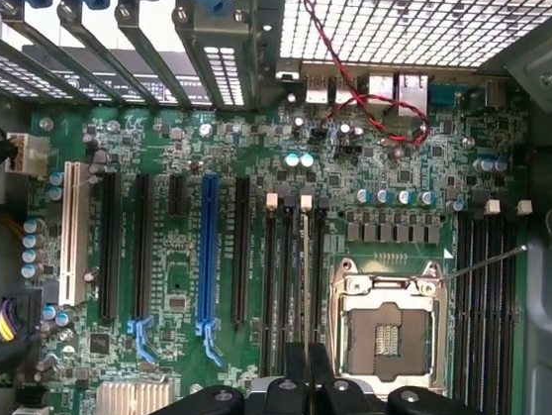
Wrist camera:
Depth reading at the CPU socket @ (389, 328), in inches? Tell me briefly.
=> From the viewpoint of this photo, the CPU socket @ (389, 328) is 9.8 in away.
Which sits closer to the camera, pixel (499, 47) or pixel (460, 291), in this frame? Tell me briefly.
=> Of pixel (499, 47) and pixel (460, 291), the shallower in depth is pixel (499, 47).
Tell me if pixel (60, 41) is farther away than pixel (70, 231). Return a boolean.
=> False
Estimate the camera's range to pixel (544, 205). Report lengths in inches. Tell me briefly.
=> Pixel (544, 205) sits 9.5 in from the camera.
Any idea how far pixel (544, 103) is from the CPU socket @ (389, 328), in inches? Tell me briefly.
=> Between pixel (544, 103) and the CPU socket @ (389, 328), the distance is 6.2 in.
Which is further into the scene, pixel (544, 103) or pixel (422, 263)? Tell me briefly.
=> Between pixel (544, 103) and pixel (422, 263), the object deeper in the scene is pixel (422, 263).
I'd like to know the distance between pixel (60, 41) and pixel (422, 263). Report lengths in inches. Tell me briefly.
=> The direct distance between pixel (60, 41) and pixel (422, 263) works out to 9.1 in.
